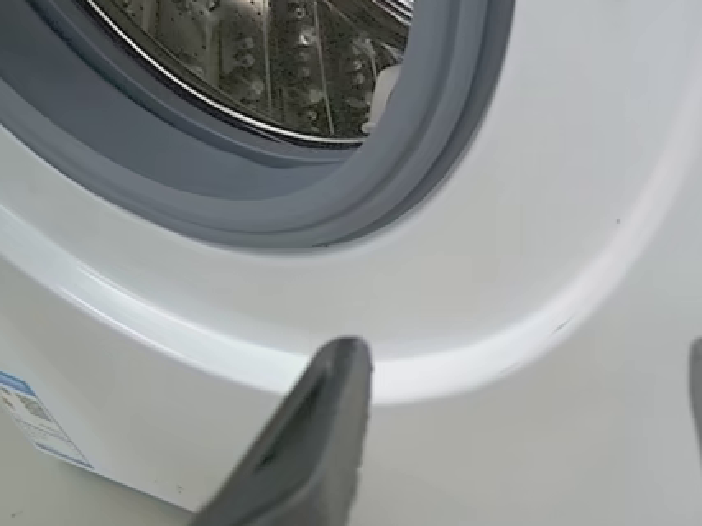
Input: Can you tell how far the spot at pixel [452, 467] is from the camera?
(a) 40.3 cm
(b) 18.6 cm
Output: a
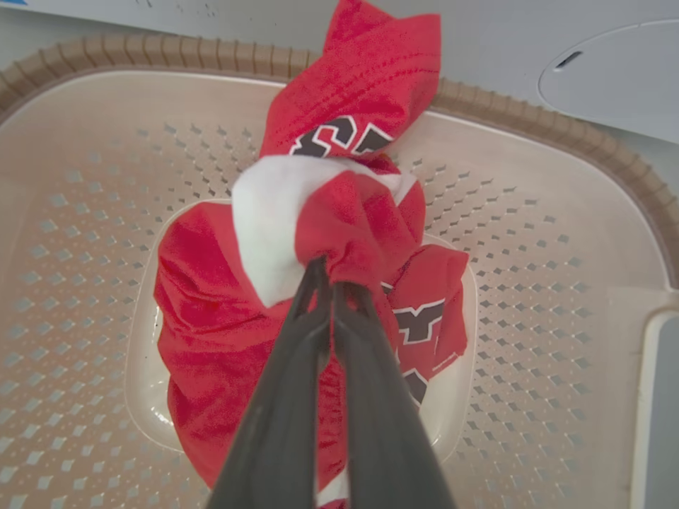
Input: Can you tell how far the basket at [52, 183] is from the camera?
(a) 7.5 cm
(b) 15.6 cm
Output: b
